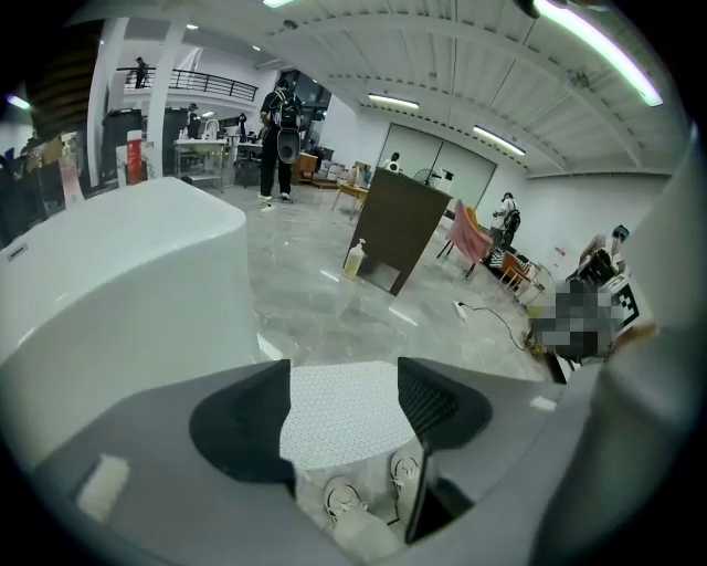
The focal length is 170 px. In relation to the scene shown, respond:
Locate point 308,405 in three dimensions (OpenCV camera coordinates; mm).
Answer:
(-145, 459, 516)

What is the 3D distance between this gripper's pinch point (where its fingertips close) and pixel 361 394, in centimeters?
64.5

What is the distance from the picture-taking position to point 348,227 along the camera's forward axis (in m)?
2.104

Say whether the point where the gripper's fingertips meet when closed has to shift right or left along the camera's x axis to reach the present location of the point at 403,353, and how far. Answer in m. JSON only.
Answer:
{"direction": "right", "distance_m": 0.287}

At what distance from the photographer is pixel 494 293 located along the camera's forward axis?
1.964m

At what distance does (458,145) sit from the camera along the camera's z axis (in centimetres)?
297.2

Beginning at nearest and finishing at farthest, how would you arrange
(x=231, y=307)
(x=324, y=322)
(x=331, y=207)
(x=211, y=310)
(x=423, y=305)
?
1. (x=211, y=310)
2. (x=231, y=307)
3. (x=324, y=322)
4. (x=423, y=305)
5. (x=331, y=207)

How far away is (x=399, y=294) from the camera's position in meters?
1.236

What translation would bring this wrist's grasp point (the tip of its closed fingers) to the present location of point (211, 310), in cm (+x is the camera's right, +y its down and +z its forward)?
(-27.0, 0.5, 15.4)

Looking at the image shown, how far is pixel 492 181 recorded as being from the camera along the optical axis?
3001 mm

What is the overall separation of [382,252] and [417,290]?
1.717ft

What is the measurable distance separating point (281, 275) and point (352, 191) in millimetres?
1842

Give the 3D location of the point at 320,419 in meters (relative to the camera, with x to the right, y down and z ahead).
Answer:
(-0.098, 0.498, 0.487)

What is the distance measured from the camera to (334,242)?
5.310ft

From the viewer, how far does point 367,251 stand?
1135 mm

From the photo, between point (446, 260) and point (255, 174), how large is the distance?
3.812 meters

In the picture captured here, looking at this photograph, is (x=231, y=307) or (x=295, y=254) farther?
(x=295, y=254)

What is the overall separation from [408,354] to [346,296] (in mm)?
498

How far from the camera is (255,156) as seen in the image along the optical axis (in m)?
2.534

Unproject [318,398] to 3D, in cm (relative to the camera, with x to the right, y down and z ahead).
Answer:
(-11.2, 44.9, 54.6)

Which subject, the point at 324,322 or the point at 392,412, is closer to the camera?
the point at 392,412

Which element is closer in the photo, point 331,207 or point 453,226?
point 453,226

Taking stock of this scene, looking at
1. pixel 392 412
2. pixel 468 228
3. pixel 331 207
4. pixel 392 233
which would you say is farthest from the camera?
pixel 331 207

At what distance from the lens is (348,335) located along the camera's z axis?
0.822 m

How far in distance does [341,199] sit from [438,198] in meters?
3.089

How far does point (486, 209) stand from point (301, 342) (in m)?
5.107

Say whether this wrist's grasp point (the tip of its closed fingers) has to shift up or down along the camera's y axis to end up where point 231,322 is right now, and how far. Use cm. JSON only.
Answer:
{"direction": "down", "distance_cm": 4.6}
